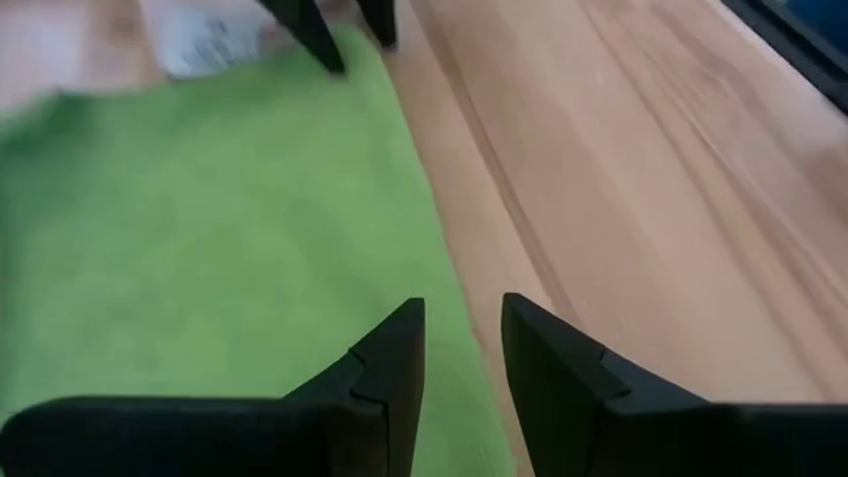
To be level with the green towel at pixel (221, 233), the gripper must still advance 0.086 metres.
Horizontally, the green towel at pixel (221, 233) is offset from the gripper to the left.
